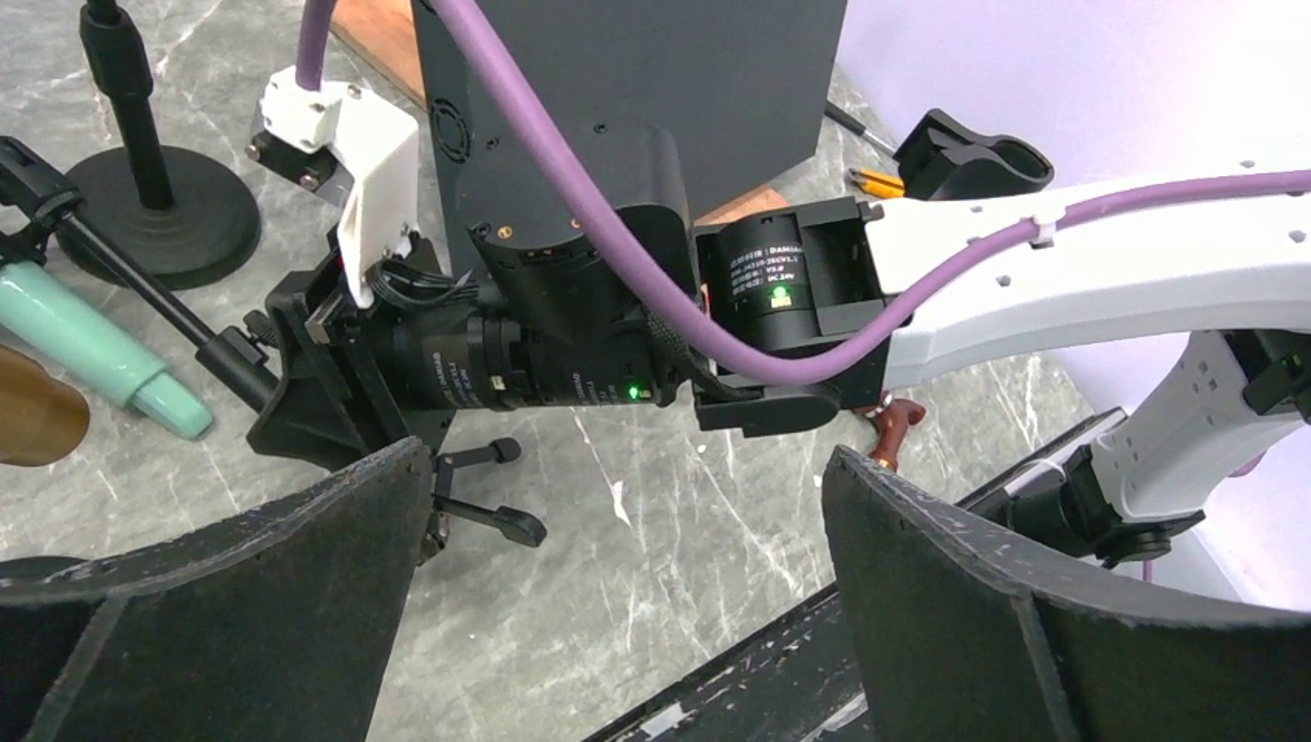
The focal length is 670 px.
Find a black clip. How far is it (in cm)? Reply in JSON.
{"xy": [957, 166], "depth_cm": 40.7}
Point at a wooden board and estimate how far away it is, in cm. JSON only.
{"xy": [370, 31], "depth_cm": 57.2}
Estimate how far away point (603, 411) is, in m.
0.497
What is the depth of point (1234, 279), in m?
0.222
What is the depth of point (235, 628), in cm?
7.9
